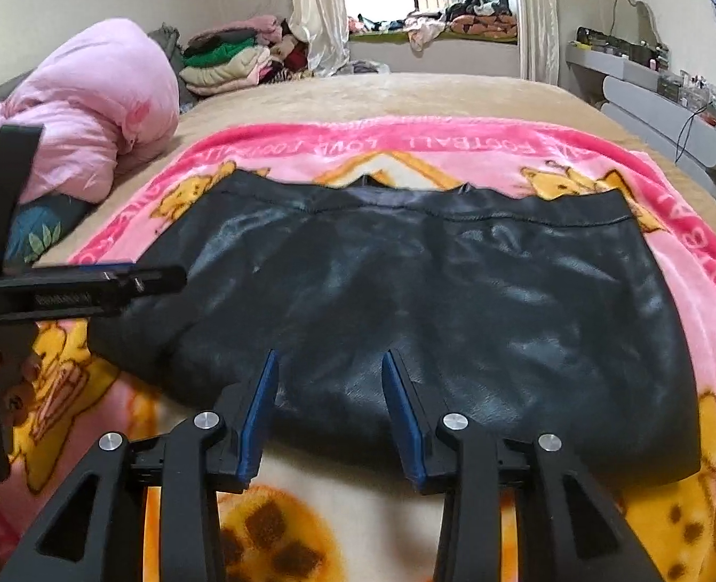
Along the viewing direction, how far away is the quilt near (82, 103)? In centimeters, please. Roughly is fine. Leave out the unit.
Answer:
45
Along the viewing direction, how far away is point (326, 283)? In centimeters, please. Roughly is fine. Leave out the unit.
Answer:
23
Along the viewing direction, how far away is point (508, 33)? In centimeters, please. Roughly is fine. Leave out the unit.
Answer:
179
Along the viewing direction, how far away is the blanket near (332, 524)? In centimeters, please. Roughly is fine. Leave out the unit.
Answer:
14
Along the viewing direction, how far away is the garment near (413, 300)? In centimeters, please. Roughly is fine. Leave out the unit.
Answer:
21
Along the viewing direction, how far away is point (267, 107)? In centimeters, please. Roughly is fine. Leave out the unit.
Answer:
103
